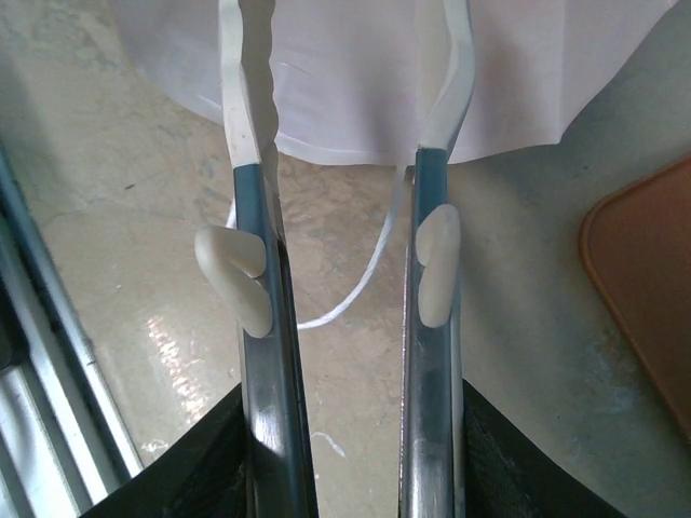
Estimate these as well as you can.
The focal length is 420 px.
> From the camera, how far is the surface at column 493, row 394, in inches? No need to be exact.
9
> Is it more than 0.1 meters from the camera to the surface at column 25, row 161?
Yes
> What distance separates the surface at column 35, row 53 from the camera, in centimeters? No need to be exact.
27
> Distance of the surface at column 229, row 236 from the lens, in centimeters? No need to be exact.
8
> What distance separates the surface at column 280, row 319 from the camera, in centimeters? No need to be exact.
8
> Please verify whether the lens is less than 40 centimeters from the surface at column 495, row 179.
Yes
